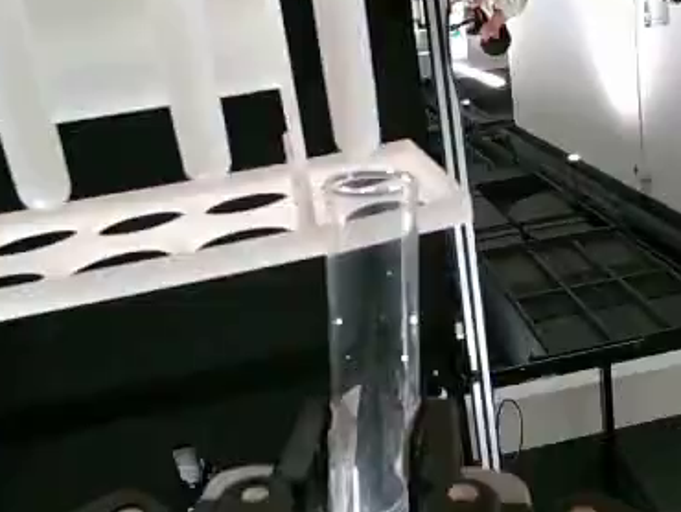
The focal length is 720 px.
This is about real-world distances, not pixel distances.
1. How far is point (357, 372) from point (376, 290)?
1.7 centimetres
2. From where this photo was taken, how far away is point (103, 442)?
155.6 centimetres
3. Which one is more distant from the lens: point (249, 326) or point (357, 372)?
point (249, 326)
4. Check whether the distance from the camera to point (376, 290) exceeds 30 centimetres. Reply YES or NO.
NO
5. Depth of point (225, 450) from the viewer?
158.2 centimetres
6. How far into the scene is point (144, 45), counting from the camera?
16.7 centimetres
7. Any idea how far point (103, 442) is from point (249, 326)?
38.5 centimetres
8. For this image, determine the depth of point (267, 63).
16.9 centimetres
